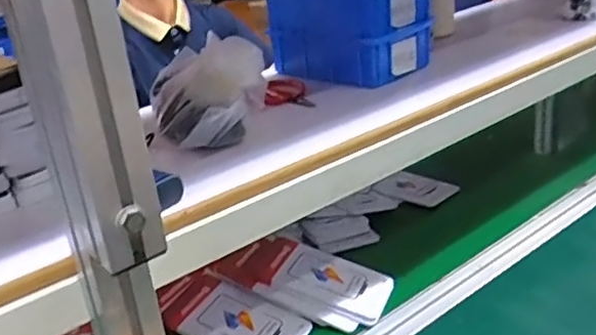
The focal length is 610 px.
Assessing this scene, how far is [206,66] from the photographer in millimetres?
587

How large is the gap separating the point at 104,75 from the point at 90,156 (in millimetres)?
48

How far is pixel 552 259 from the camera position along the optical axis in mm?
802

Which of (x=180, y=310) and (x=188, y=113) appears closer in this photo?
(x=188, y=113)

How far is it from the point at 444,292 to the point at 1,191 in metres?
0.507

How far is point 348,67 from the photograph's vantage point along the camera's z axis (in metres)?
0.762

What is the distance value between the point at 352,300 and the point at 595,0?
2.006 feet

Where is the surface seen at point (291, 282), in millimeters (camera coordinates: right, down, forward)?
(-9, 136, 730)

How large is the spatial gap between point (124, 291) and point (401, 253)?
1.733 feet

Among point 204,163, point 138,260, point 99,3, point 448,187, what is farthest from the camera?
point 448,187

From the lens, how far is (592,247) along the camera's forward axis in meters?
0.813

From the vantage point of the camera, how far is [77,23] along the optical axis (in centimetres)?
31.9

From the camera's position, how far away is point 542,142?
120.7 cm

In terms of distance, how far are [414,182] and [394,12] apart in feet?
1.148

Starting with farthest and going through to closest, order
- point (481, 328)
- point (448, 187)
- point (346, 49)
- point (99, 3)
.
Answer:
1. point (448, 187)
2. point (346, 49)
3. point (481, 328)
4. point (99, 3)

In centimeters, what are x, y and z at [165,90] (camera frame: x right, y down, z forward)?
(-14.0, -8.1, 63.8)

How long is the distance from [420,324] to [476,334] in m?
0.060

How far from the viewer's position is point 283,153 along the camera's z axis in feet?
2.170

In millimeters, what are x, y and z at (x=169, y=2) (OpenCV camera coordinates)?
(-279, -357, 1307)

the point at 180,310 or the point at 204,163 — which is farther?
the point at 180,310

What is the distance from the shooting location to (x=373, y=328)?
69.0 cm

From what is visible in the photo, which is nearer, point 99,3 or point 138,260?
point 99,3

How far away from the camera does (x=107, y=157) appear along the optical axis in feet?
1.151
